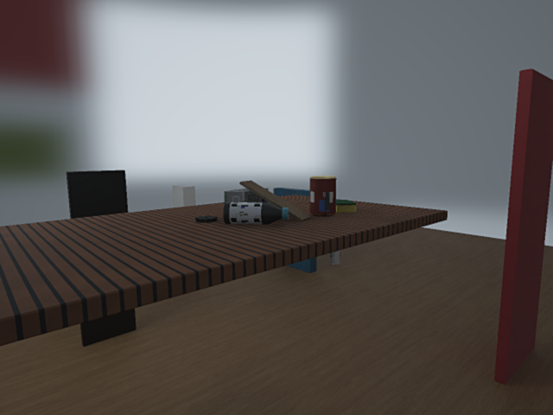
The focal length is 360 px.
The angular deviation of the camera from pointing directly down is 82°.
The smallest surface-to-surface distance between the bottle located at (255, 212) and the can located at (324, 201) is 12.5 cm.
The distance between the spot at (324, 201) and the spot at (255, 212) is 22.0 cm.
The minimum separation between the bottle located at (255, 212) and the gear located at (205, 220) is 3.4 cm.
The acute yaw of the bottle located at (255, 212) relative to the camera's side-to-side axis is 6°.
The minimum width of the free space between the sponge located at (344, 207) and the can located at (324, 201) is 1.5 cm.
